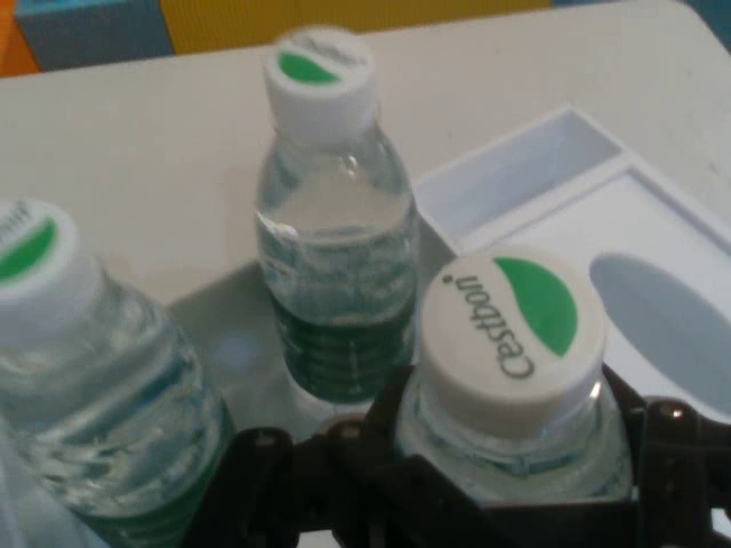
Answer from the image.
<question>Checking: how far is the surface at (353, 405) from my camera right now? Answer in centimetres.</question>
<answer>30.7 cm</answer>
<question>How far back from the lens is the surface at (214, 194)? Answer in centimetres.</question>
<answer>45.1 cm</answer>
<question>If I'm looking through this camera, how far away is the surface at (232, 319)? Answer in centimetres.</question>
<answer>35.9 cm</answer>
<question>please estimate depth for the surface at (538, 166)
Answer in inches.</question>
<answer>15.7 in</answer>
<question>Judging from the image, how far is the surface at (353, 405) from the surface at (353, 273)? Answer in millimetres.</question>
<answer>88 mm</answer>
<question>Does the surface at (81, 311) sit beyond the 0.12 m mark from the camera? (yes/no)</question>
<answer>Yes</answer>
